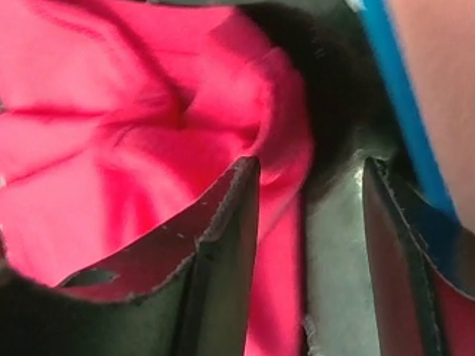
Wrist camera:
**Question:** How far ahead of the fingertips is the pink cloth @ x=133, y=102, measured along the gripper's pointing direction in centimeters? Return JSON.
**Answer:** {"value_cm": 4.6}

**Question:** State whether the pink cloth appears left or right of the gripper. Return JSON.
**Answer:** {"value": "left"}

